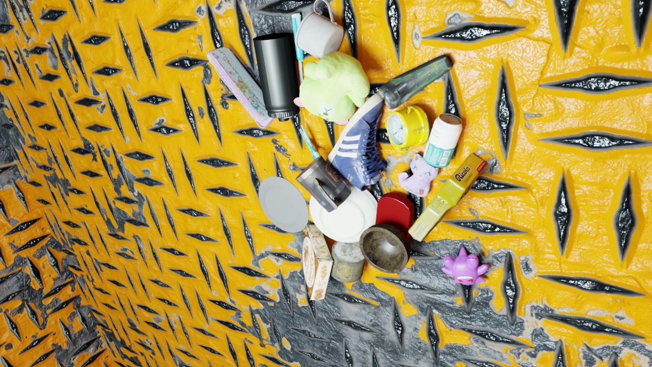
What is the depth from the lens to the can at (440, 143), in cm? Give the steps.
Edge pixels: (451, 114), (434, 166)
Real size across the line of sight ~ 11.0 cm
Size in the image = sqrt((451 - 434)**2 + (166 - 114)**2) = 55 px
Focal length ~ 470 px
Depth = focal length * real size / size in the image = 470 * 11.0 / 55 = 94.0 cm
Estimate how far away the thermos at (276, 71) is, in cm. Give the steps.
Edge pixels: (272, 34), (284, 120)
Real size across the line of sight ~ 20.1 cm
Size in the image = sqrt((284 - 272)**2 + (120 - 34)**2) = 87 px
Depth = focal length * real size / size in the image = 470 * 20.1 / 87 = 108.6 cm
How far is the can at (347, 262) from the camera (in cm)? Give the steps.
Edge pixels: (347, 242), (347, 282)
Real size across the line of sight ~ 10.3 cm
Size in the image = 282 - 242 = 40 px
Depth = focal length * real size / size in the image = 470 * 10.3 / 40 = 121.0 cm
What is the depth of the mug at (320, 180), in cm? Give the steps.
Edge pixels: (307, 166), (343, 202)
Real size across the line of sight ~ 11.4 cm
Size in the image = sqrt((343 - 307)**2 + (202 - 166)**2) = 51 px
Depth = focal length * real size / size in the image = 470 * 11.4 / 51 = 105.1 cm
